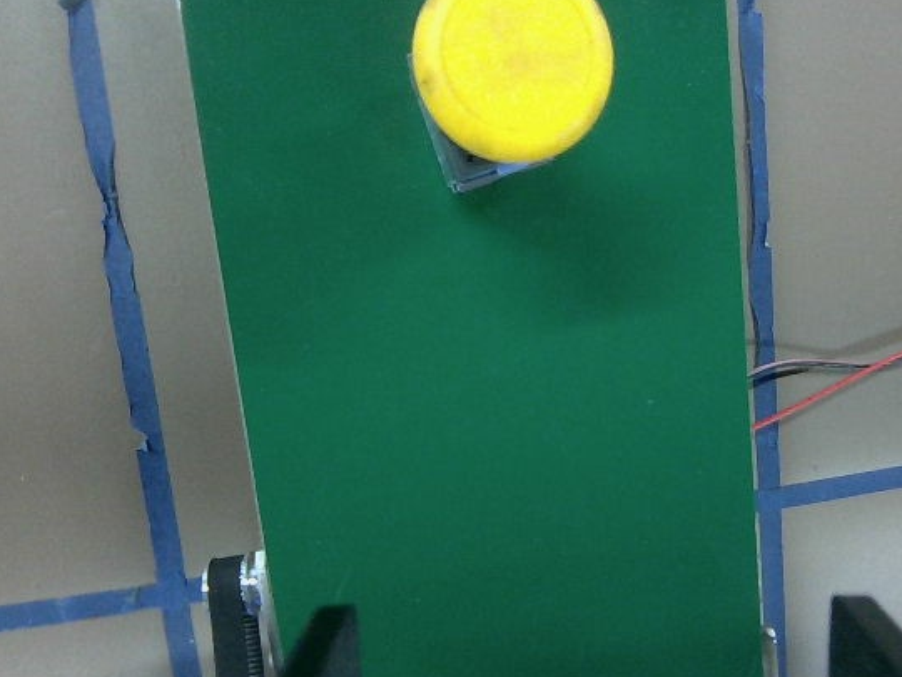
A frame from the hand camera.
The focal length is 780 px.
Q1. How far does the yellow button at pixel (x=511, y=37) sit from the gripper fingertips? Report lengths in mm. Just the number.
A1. 116

